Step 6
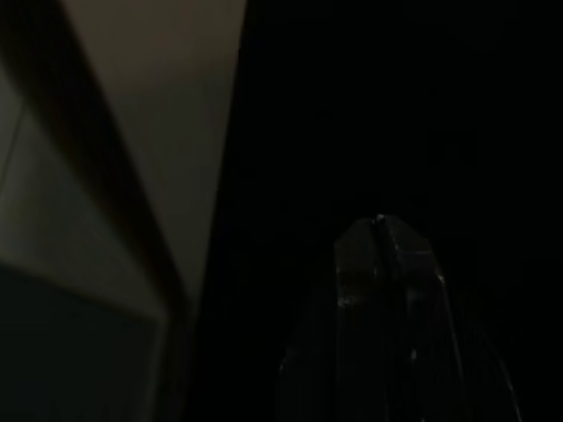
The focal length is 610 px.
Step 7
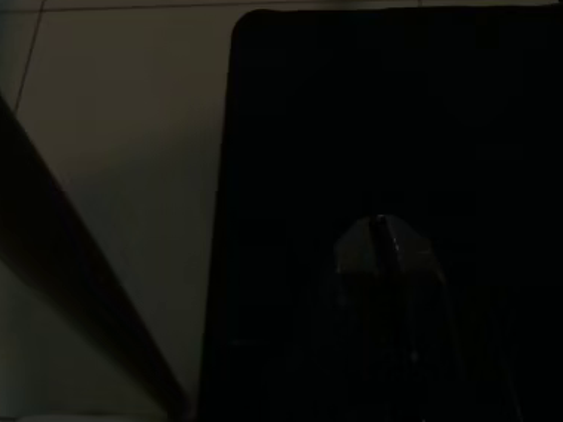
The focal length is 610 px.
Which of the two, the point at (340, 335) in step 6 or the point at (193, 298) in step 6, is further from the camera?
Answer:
point at (193, 298) in step 6
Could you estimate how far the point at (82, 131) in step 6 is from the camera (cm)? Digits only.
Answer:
42.8
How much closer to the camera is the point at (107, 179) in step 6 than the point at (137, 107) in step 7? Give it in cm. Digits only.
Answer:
40.3
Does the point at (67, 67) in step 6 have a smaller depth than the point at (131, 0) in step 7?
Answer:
Yes.
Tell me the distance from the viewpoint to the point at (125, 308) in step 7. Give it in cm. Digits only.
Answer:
47.0
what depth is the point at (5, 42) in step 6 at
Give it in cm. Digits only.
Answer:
34.8
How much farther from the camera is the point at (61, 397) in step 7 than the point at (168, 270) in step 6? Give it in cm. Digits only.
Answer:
13.0
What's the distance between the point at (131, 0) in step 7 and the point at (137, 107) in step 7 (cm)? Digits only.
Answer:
19.4
